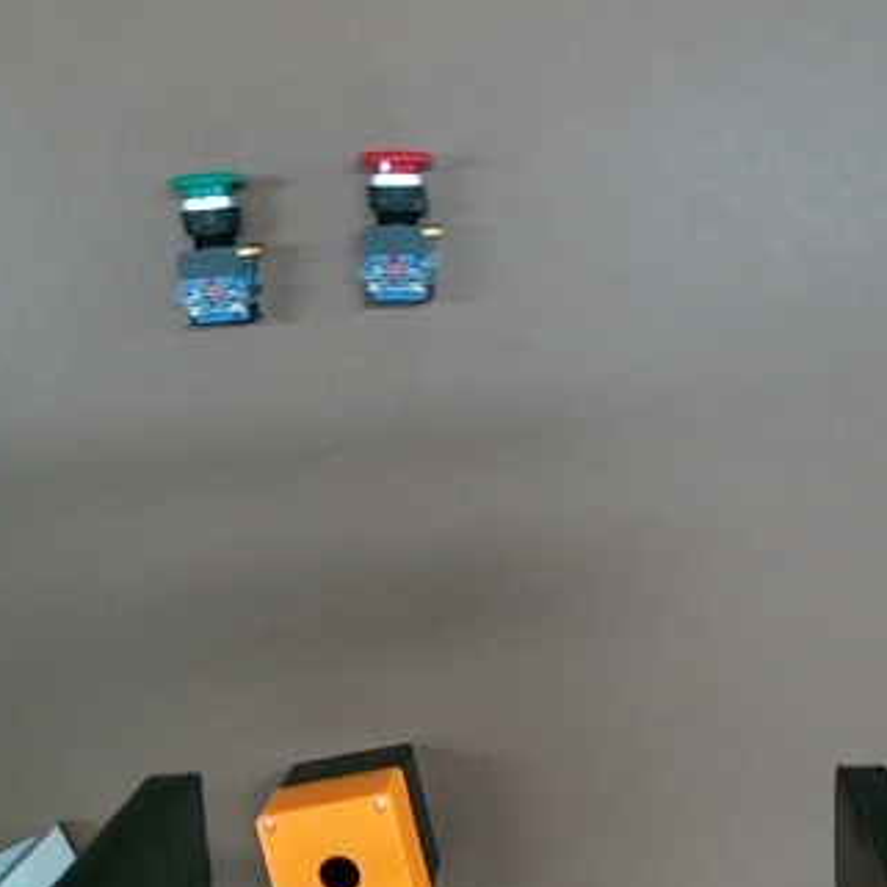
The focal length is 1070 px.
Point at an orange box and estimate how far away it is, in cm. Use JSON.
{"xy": [349, 849], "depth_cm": 54.7}
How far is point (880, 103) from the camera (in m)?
0.561
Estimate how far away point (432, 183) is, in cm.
57.1
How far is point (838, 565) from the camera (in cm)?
59.0
